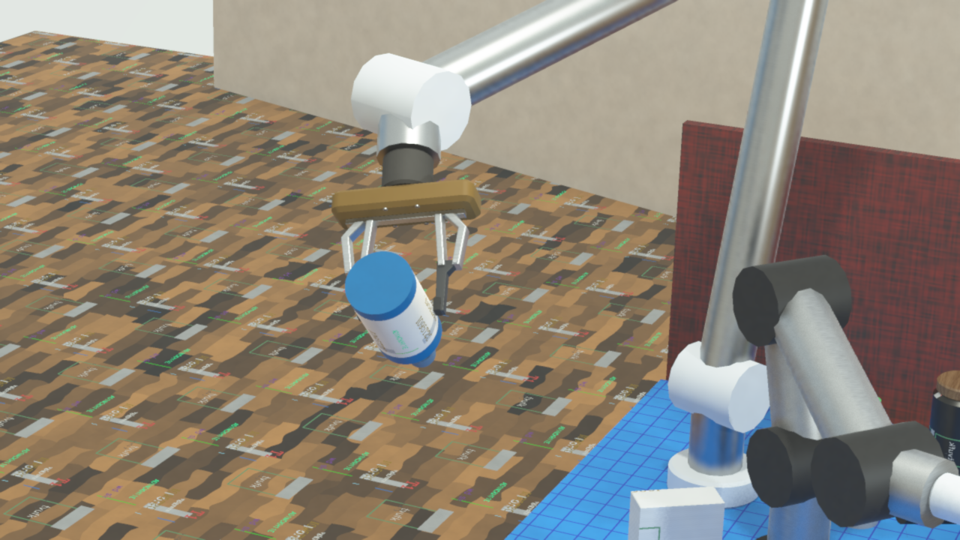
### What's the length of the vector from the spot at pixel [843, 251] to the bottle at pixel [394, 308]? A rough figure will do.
approximately 1.0 m

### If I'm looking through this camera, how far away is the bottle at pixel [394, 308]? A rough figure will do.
approximately 2.0 m

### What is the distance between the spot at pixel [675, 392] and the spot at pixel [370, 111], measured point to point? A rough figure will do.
approximately 0.6 m

